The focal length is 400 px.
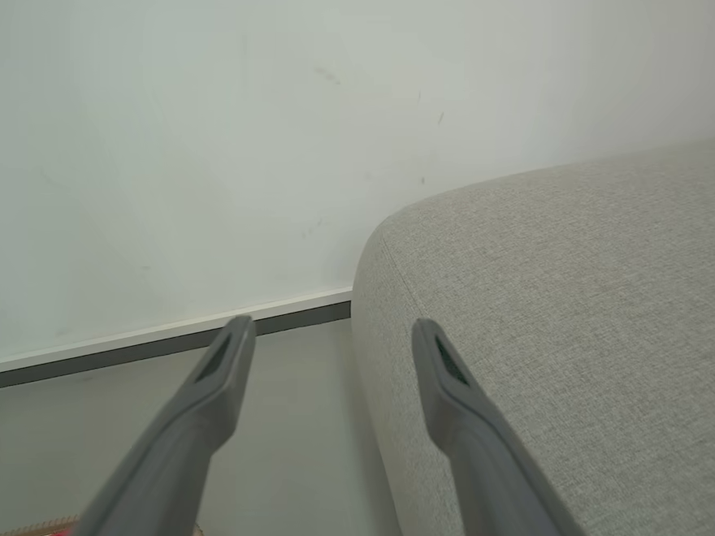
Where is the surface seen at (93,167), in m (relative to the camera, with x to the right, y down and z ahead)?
(-0.382, -0.146, 0.562)

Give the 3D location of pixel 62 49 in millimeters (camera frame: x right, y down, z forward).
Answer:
(-369, -274, 486)

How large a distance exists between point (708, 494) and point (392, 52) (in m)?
0.57

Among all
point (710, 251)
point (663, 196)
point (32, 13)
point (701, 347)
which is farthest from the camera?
point (32, 13)

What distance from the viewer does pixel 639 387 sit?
18.9 centimetres

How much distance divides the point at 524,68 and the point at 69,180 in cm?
68.5

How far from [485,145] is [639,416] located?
552 mm

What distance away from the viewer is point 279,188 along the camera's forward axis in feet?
2.07

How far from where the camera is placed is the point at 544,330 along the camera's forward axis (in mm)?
233

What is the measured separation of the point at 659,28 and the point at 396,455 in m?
0.72

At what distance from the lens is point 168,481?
6.2 cm

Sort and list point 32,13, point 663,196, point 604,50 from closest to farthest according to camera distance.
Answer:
point 663,196
point 32,13
point 604,50

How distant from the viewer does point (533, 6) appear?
564 mm

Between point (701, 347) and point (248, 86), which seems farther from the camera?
point (248, 86)

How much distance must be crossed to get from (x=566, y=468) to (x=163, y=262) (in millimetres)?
651

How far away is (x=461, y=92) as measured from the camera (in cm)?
60.9

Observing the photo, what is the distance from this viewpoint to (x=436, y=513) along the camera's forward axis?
0.22 m

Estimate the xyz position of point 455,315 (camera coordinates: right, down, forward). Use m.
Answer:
(0.066, 0.033, 0.272)

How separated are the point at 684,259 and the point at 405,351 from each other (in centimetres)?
18.5

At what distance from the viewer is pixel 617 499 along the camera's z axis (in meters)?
0.16

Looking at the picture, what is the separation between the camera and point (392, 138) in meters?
0.62

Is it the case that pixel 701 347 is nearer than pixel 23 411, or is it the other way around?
pixel 701 347

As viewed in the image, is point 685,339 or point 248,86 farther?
point 248,86
